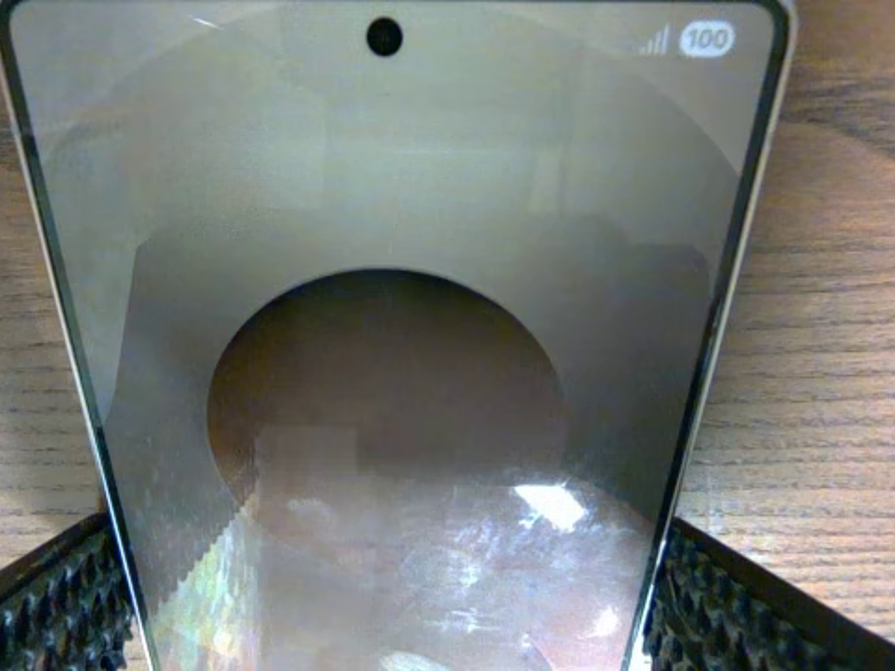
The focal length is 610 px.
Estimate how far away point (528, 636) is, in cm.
9.1
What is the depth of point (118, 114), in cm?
6.0
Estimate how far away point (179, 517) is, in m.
0.083
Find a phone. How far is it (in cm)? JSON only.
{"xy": [396, 204], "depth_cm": 6.4}
